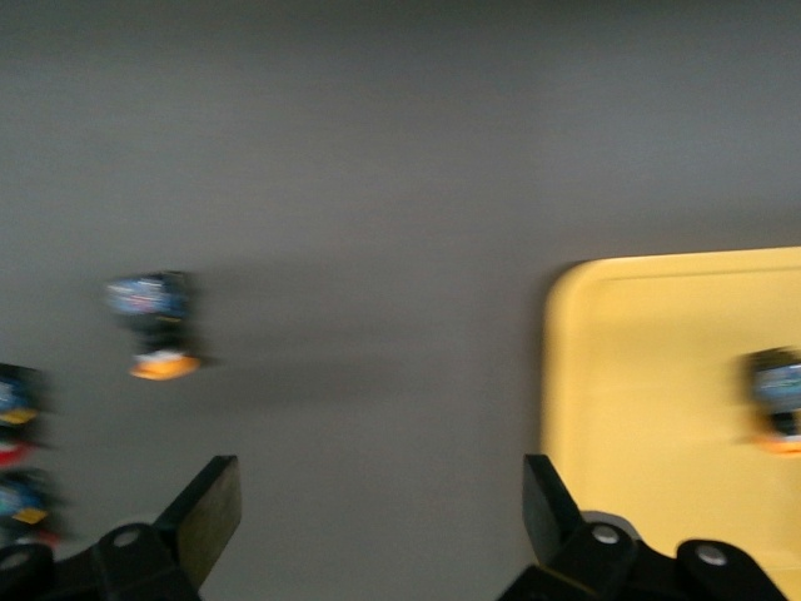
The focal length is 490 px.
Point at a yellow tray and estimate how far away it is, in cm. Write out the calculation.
Location: (652, 425)
Edge pixels: (543, 423), (760, 423)
Span in the image = 760 − 543 = 217 px
Physical span ≈ 17.8 cm
Depth = focal length × physical span / span in the image = 490 × 17.8 / 217 = 40.2 cm
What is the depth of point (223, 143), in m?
0.344
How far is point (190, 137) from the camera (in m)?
0.344
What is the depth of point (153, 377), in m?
0.368
